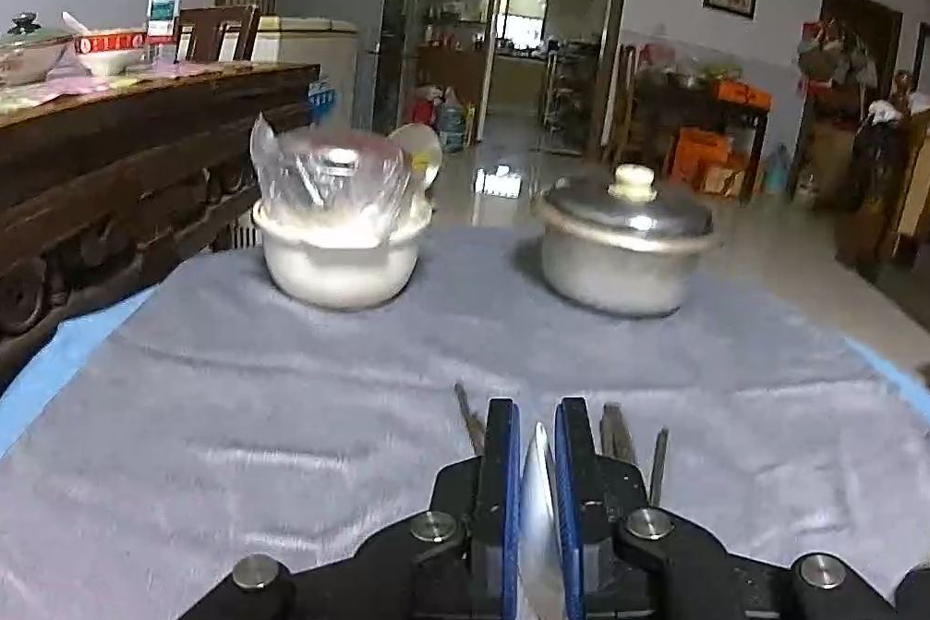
If the goal is to get the blue cloth located at [54, 367] farther from the photo's vertical midline, should I tap its left or right side?
A: left
B: right
B

Should a rope on the blue cloth located at [54, 367] be pulled rightwards to centre it in the frame?
A: yes
B: no
A

